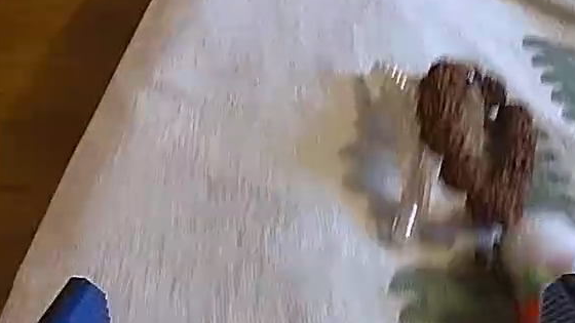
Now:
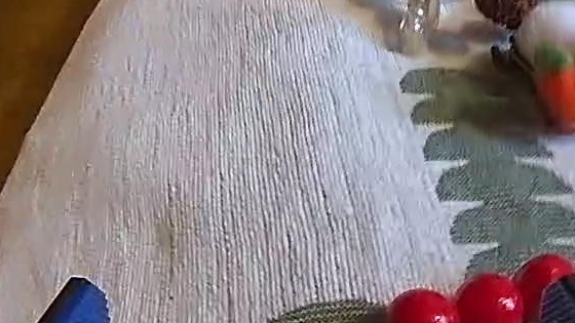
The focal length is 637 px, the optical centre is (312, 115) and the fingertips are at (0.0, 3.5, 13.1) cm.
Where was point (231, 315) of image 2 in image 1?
out of view
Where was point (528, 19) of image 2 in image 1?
[514, 230]
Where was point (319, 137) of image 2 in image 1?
out of view
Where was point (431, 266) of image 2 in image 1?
out of view
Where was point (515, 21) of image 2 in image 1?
[501, 225]
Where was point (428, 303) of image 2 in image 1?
out of view
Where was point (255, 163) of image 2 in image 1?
out of view
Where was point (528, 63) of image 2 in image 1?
[510, 279]
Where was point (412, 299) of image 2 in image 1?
out of view
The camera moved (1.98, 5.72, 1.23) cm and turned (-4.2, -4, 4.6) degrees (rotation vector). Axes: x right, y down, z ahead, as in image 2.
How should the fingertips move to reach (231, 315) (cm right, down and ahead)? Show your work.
Match in image 1: out of view, so can't triangulate
Estimated depth ~ 17.5 cm
Right of the camera ~ -2.3 cm
Down from the camera ~ 5.7 cm
Offset = (right, down, depth) - fingertips = (-2.3, 5.7, 17.5) - (0.0, 3.5, 13.1) = (-2.3, 2.2, 4.4) cm
Between the fingers? no
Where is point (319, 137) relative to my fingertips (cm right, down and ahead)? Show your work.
Match in image 1: out of view, so can't triangulate
Estimated depth ~ 21.5 cm
Right of the camera = (x - centre x) * depth / focal length = (319 - 312) * 21.5 / 637 = 0.2 cm
Down from the camera = (y - centre y) * depth / focal length = (137 - 115) * 21.5 / 637 = 0.7 cm
Offset = (right, down, depth) - fingertips = (0.2, 0.7, 21.5) - (0.0, 3.5, 13.1) = (0.2, -2.8, 8.4) cm
Between the fingers? no
